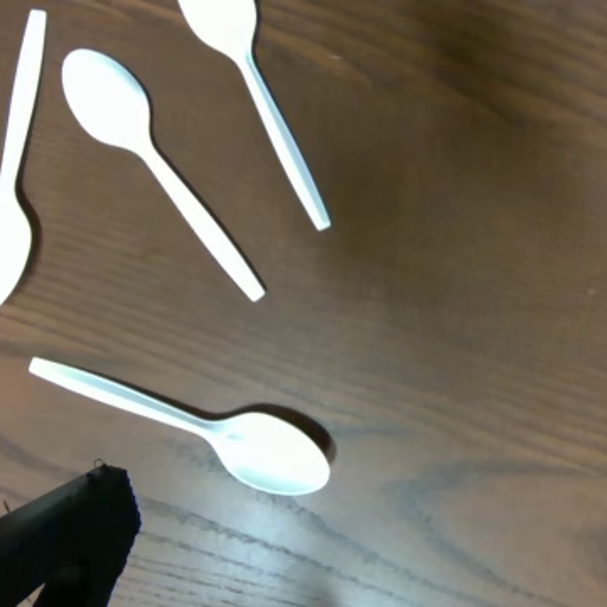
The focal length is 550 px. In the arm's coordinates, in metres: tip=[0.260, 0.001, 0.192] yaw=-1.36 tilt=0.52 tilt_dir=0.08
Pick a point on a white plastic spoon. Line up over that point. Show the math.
White plastic spoon: at (228, 27)
Where the gripper would land: (353, 388)
Error right in the picture ~ -0.071 m
Error up in the picture ~ 0.193 m
Picture right, in the arm's axes = (cos(yaw), sin(yaw)) = (cos(-1.36), sin(-1.36)) = (0.209, -0.978)
Picture up, in the arm's axes = (-sin(yaw), cos(yaw)) = (0.978, 0.209)
Move = error right * picture right + error up * picture up = -0.071 * (0.209, -0.978) + 0.193 * (0.978, 0.209) = (0.174, 0.110) m
Target = tip + move = (0.260, 0.001) + (0.174, 0.110) = (0.434, 0.111) m
Length of the move = sqrt(0.174**2 + 0.110**2) = 0.206 m
Lined up to begin with (within 0.02 m)? 0.206 >= 0.02, so no
